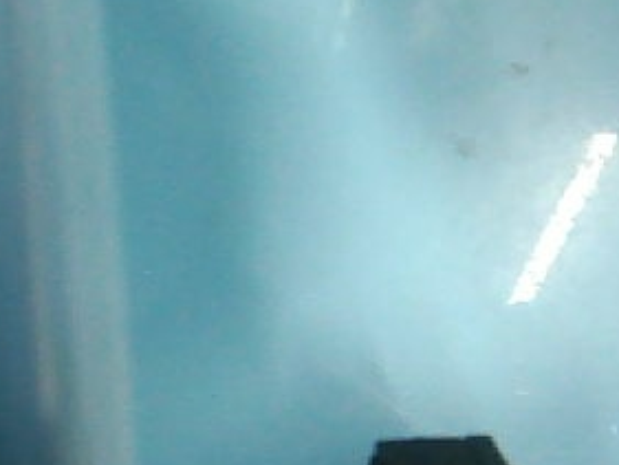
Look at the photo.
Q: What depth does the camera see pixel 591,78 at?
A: Pixel 591,78 sits about 0.205 metres away.
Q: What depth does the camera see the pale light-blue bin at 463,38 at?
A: The pale light-blue bin at 463,38 sits about 0.194 metres away.
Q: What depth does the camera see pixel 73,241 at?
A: Pixel 73,241 sits about 0.172 metres away.
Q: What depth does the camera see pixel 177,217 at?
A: Pixel 177,217 sits about 0.182 metres away.
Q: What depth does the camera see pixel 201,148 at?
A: Pixel 201,148 sits about 0.183 metres away.
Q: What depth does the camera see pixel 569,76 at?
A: Pixel 569,76 sits about 0.203 metres away.
